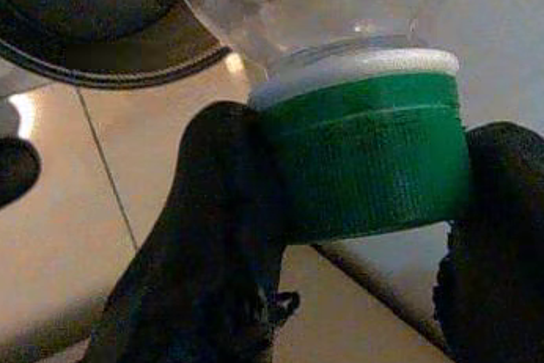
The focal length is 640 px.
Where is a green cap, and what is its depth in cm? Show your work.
Location: (365, 148)
Opposite edges: (282, 172), (465, 138)
Size in pixels = √((465 − 282)² + (172 − 138)²) = 186 px
Real size ≈ 2.5 cm
Depth = focal length × real size / size in pixels = 640 × 2.5 / 186 = 8.6 cm
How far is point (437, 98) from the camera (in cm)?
8.4
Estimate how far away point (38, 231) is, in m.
0.63
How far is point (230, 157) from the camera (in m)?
0.08
